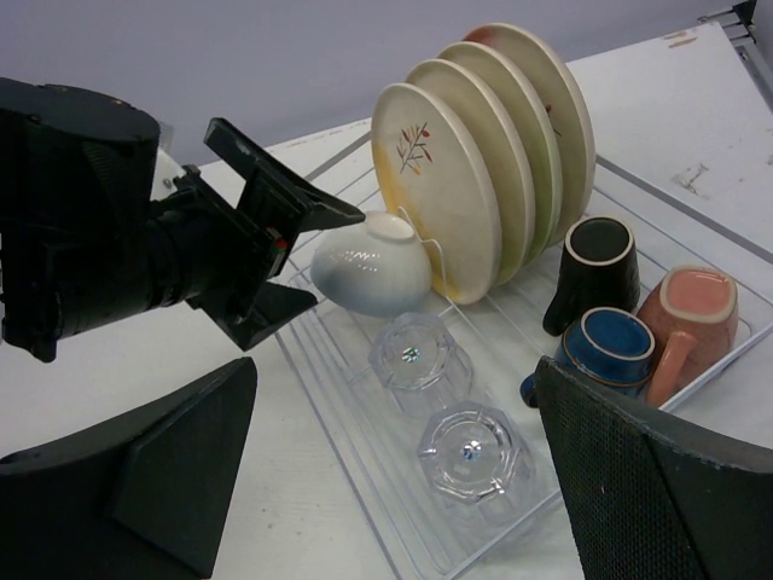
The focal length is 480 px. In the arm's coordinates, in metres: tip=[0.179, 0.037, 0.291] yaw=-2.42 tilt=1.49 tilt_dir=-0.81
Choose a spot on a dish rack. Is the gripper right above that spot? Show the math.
Dish rack: pixel (423, 537)
Going straight down, the gripper lands at: (502, 485)
Offset right in the image ≈ -0.086 m
Offset up in the image ≈ -0.012 m
Image right, in the arm's axes = (cos(yaw), sin(yaw)) = (cos(-2.42), sin(-2.42)) = (-0.751, -0.661)
Image up, in the arm's axes = (-sin(yaw), cos(yaw)) = (0.661, -0.751)
Move = offset right · image right + offset up · image up = -0.086 · (-0.751, -0.661) + (-0.012) · (0.661, -0.751) = (0.057, 0.066) m
Target = tip + move = (0.179, 0.037) + (0.057, 0.066) = (0.236, 0.103) m
Length of the move = √(0.057² + 0.066²) = 0.087 m
Lined up (within 0.02 m)? 0.087 ≥ 0.02, so no
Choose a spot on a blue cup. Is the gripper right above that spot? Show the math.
Blue cup: pixel (608, 344)
Going straight down, the gripper lands at: (502, 485)
Offset right in the image ≈ 0.081 m
Offset up in the image ≈ 0.087 m
Image right, in the arm's axes = (cos(yaw), sin(yaw)) = (cos(-2.42), sin(-2.42)) = (-0.751, -0.661)
Image up, in the arm's axes = (-sin(yaw), cos(yaw)) = (0.661, -0.751)
Move = offset right · image right + offset up · image up = 0.081 · (-0.751, -0.661) + 0.087 · (0.661, -0.751) = (-0.003, -0.119) m
Target = tip + move = (0.179, 0.037) + (-0.003, -0.119) = (0.176, -0.082) m
Length of the move = √((-0.003)² + (-0.119)²) = 0.119 m
Lined up (within 0.02 m)? 0.119 ≥ 0.02, so no
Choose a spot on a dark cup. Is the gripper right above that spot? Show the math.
Dark cup: pixel (599, 266)
Going straight down, the gripper lands at: (502, 485)
Offset right in the image ≈ 0.089 m
Offset up in the image ≈ 0.153 m
Image right, in the arm's axes = (cos(yaw), sin(yaw)) = (cos(-2.42), sin(-2.42)) = (-0.751, -0.661)
Image up, in the arm's axes = (-sin(yaw), cos(yaw)) = (0.661, -0.751)
Move = offset right · image right + offset up · image up = 0.089 · (-0.751, -0.661) + 0.153 · (0.661, -0.751) = (0.034, -0.174) m
Target = tip + move = (0.179, 0.037) + (0.034, -0.174) = (0.213, -0.137) m
Length of the move = √(0.034² + (-0.174)²) = 0.177 m
Lined up (within 0.02 m)? 0.177 ≥ 0.02, so no
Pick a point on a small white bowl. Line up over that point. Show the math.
Small white bowl: pixel (371, 268)
Going straight down, the gripper lands at: (502, 485)
Offset right in the image ≈ -0.092 m
Offset up in the image ≈ 0.188 m
Image right, in the arm's axes = (cos(yaw), sin(yaw)) = (cos(-2.42), sin(-2.42)) = (-0.751, -0.661)
Image up, in the arm's axes = (-sin(yaw), cos(yaw)) = (0.661, -0.751)
Move = offset right · image right + offset up · image up = -0.092 · (-0.751, -0.661) + 0.188 · (0.661, -0.751) = (0.193, -0.080) m
Target = tip + move = (0.179, 0.037) + (0.193, -0.080) = (0.372, -0.043) m
Length of the move = √(0.193² + (-0.080)²) = 0.209 m
Lined up to begin with (within 0.02 m)? 0.209 ≥ 0.02, so no
